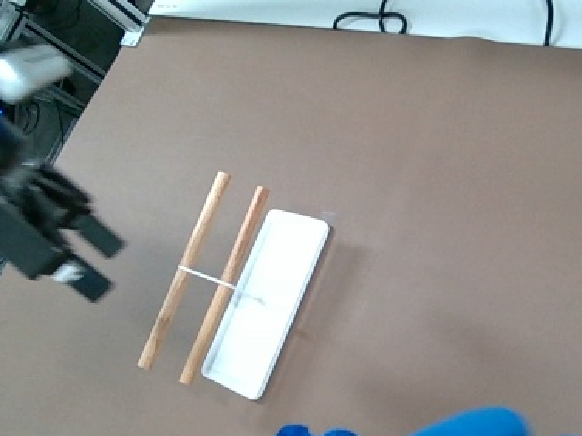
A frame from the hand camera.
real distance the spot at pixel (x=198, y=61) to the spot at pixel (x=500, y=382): 80.2cm
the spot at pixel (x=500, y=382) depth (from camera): 57.0cm
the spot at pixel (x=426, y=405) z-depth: 60.8cm
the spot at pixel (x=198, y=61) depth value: 112.7cm
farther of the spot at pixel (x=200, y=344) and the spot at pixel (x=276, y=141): the spot at pixel (x=276, y=141)
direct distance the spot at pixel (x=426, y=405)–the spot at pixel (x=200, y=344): 28.0cm
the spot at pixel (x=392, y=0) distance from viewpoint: 89.1cm
